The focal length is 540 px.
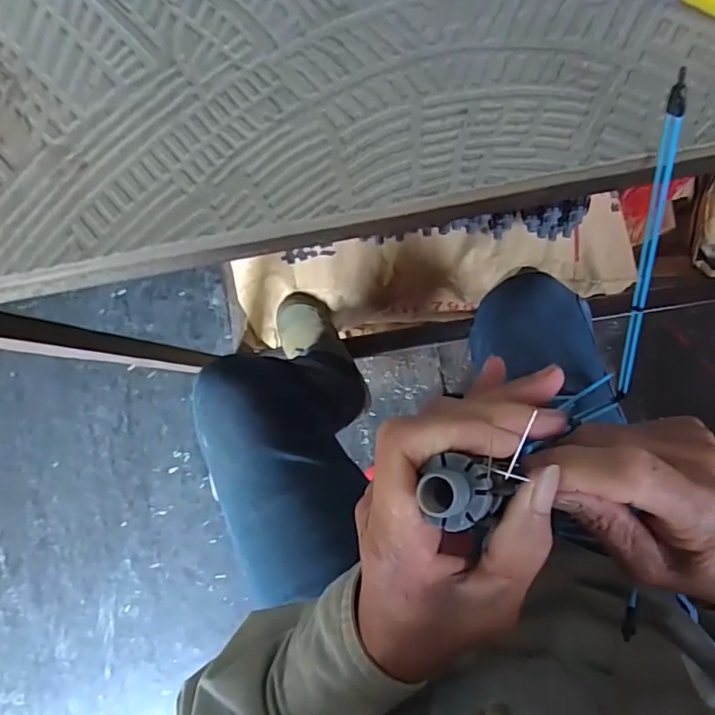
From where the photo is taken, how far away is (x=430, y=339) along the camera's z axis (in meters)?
1.011

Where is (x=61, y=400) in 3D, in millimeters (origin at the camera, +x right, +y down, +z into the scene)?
(-571, 100, 1174)

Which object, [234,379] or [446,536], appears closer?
[446,536]

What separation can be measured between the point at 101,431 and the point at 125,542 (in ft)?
0.740

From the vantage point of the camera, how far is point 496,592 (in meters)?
0.172

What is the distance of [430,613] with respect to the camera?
17.3 centimetres

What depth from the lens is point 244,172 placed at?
300 mm

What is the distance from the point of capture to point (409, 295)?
0.889 m

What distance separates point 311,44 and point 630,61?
15.8cm

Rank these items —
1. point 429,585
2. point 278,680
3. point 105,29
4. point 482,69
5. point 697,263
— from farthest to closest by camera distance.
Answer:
point 697,263 > point 105,29 > point 482,69 > point 278,680 > point 429,585

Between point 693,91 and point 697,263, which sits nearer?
point 693,91

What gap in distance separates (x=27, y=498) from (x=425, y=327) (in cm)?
87.7

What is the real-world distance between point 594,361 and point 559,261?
1.391ft

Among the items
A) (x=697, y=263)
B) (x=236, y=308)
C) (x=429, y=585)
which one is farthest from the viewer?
(x=236, y=308)

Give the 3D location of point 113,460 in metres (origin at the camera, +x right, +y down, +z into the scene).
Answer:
(-0.471, 0.217, 1.139)

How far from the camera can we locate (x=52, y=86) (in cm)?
32.9

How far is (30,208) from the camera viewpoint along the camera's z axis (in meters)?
0.324

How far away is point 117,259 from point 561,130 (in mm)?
236

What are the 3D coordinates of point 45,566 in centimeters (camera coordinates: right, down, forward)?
(-61.4, 43.4, 114.8)

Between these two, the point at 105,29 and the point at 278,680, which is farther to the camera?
the point at 105,29

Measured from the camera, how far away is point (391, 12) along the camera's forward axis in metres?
0.292

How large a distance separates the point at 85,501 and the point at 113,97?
1010 millimetres

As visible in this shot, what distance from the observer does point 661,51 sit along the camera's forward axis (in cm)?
25.8
